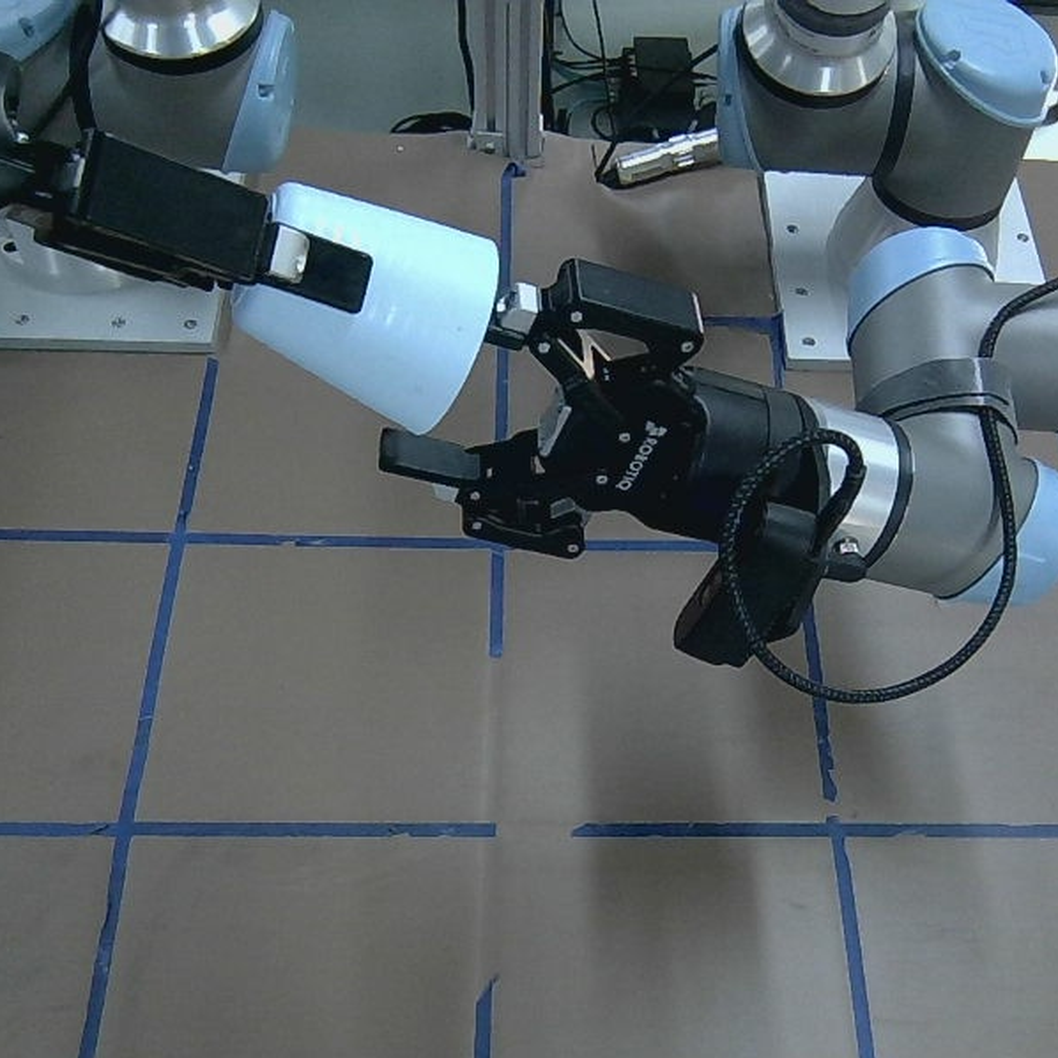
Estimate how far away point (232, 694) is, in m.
0.900
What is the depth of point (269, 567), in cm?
94.8
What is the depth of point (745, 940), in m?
0.825
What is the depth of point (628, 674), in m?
0.918
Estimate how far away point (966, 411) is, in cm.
58.6
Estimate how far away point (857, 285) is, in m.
0.653
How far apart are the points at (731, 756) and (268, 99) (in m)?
0.590
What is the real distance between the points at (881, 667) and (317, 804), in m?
0.429
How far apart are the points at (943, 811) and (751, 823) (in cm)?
13.9
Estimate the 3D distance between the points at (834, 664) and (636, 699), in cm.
15.5
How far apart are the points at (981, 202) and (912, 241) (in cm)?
43.6
